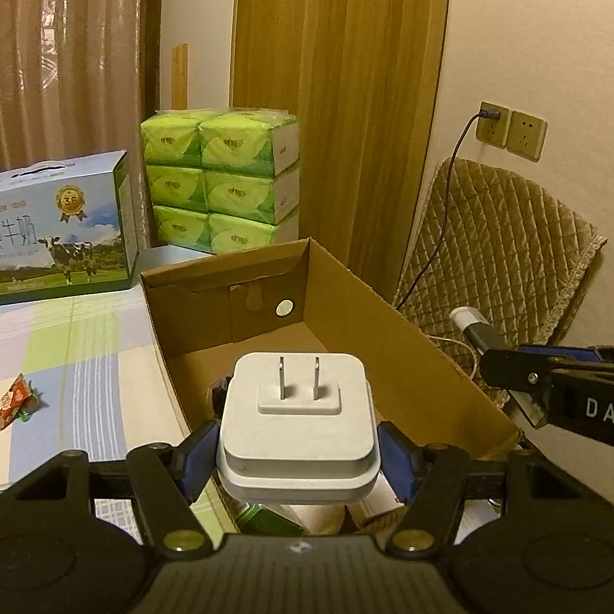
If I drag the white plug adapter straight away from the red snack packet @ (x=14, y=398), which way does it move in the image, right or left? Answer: right
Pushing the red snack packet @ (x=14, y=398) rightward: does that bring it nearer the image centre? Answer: yes
